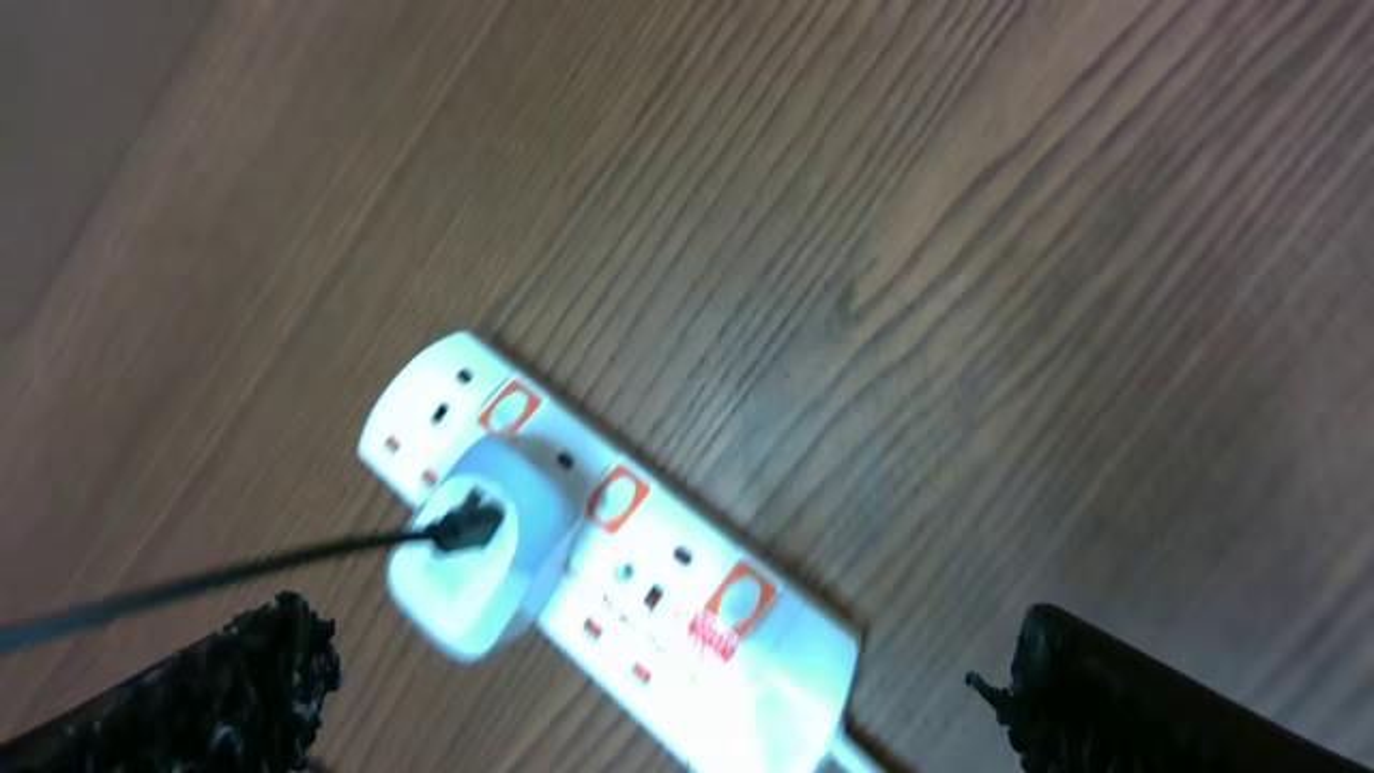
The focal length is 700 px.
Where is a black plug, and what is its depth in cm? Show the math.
Location: (464, 529)
Edges: (440, 548), (498, 503)
Size in the image = √((498 - 440)² + (548 - 503)²) = 73 px
Physical size ≈ 2.4 cm
Distance = focal length × physical size / size in the image = 700 × 2.4 / 73 = 23.0 cm
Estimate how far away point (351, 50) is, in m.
0.343
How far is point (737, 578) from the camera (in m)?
0.230
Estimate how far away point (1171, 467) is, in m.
0.215
